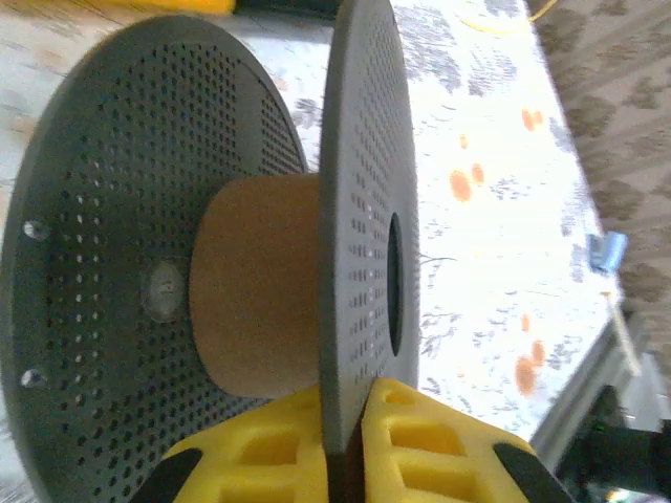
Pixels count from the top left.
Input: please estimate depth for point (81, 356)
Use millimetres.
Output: 93 millimetres.
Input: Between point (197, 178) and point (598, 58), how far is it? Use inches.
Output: 27.5 inches.
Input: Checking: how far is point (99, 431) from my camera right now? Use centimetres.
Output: 9.7 centimetres.
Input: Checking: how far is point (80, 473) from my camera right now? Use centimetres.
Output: 9.1 centimetres.
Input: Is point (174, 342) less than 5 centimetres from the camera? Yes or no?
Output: No.
